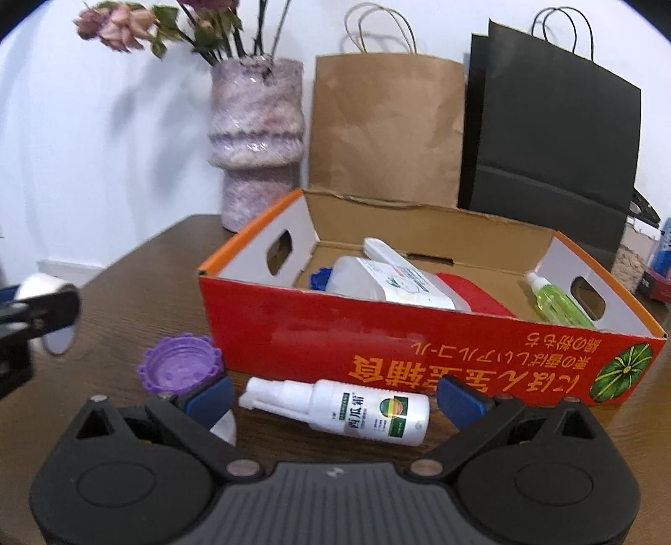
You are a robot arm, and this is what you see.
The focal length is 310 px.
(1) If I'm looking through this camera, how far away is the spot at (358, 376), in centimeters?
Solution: It's about 18.0 cm away.
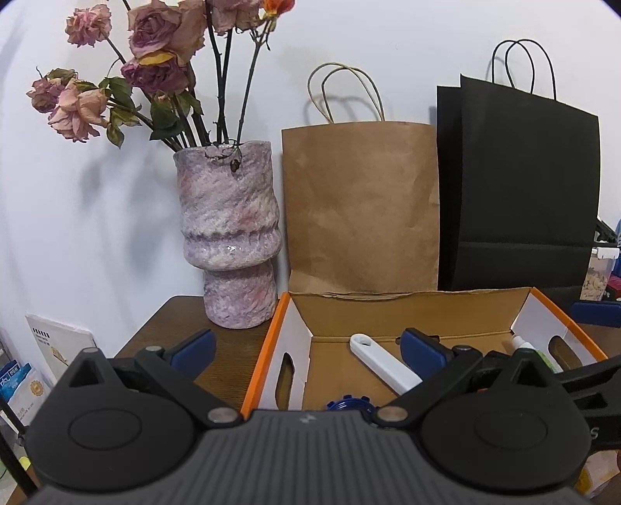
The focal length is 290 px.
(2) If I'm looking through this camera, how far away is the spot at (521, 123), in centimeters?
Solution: It's about 25.7 cm away.
